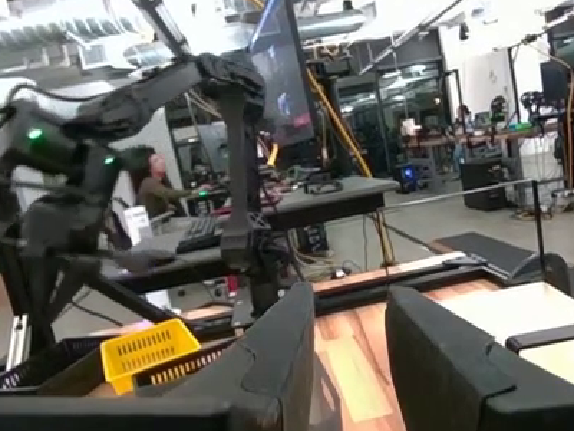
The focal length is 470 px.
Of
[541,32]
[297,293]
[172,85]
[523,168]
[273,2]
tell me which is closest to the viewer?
[297,293]

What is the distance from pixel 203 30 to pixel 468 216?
2.903 metres

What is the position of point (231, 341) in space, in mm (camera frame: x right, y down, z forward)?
(-83, 192, 715)

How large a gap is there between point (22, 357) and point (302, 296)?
2.408 feet

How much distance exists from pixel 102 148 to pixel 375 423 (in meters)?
0.430

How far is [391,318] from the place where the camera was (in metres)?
0.100

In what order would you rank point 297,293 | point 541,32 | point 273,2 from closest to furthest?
point 297,293 → point 273,2 → point 541,32

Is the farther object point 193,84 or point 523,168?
point 523,168

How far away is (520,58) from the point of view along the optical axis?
185.56 inches

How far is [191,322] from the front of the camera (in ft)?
2.617

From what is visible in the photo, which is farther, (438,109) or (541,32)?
(438,109)

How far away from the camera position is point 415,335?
83mm

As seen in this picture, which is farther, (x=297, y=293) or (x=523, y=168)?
(x=523, y=168)

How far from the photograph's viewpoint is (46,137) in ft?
1.686

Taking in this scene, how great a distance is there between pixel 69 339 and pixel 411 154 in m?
4.677

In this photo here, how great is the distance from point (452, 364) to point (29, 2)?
4.584m

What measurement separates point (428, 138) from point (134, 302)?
15.399 feet

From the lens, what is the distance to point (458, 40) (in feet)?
16.184

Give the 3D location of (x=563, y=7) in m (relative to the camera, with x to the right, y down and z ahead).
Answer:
(2.846, -2.135, 4.620)

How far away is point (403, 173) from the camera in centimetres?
500.6

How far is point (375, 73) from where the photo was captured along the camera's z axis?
5.031m

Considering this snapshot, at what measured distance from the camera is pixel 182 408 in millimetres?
36

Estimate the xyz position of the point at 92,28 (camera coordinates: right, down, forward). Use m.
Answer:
(-1.587, -1.535, 3.889)
